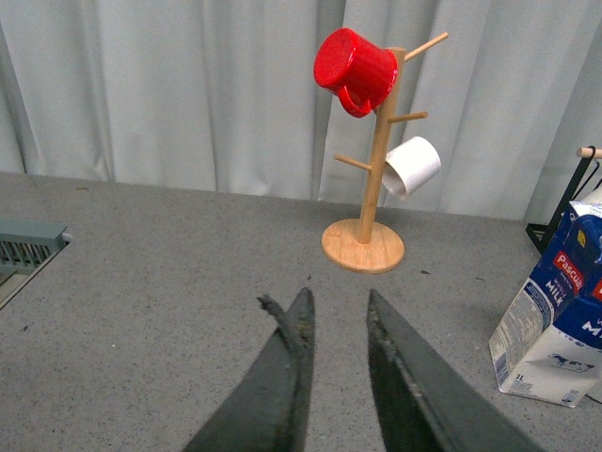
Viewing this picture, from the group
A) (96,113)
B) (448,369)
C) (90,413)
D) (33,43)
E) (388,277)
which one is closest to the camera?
(448,369)

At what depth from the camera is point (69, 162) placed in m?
0.73

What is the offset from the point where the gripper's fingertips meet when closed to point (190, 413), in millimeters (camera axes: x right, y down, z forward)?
(-116, 157, 259)

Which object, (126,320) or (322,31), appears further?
(322,31)

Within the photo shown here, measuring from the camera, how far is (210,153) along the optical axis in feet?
2.27

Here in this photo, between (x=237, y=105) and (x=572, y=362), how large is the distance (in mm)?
575

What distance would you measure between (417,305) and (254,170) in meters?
0.38

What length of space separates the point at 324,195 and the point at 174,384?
0.43m

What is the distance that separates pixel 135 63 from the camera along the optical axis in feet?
2.02

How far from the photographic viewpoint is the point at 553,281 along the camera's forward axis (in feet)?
1.16

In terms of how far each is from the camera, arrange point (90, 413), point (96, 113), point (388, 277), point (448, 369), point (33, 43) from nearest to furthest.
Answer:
point (448, 369), point (90, 413), point (388, 277), point (33, 43), point (96, 113)

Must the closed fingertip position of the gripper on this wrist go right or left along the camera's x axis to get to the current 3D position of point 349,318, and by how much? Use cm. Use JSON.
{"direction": "right", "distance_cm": 5.2}

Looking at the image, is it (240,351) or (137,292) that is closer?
(240,351)

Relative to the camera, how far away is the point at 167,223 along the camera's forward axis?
62.7 cm

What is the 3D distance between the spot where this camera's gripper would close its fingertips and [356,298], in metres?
0.42

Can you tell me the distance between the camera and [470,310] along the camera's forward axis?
50.2cm

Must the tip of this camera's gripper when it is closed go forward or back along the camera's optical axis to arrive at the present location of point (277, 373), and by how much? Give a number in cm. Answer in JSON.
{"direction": "back", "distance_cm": 3.4}

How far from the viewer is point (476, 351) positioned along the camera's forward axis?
1.463 feet

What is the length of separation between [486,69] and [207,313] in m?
0.55

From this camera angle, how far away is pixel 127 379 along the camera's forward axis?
1.273 feet

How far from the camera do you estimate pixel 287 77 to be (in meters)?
0.60

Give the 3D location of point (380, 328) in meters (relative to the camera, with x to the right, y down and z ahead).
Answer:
(0.018, 0.021, 0.083)

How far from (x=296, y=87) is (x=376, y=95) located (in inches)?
8.46

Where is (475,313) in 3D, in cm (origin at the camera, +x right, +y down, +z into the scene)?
(23.4, 10.8, 49.9)

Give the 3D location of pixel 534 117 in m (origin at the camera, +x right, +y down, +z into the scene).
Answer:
(0.377, -0.184, 0.599)

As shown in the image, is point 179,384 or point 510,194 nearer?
point 179,384

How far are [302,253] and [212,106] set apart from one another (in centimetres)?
30.3
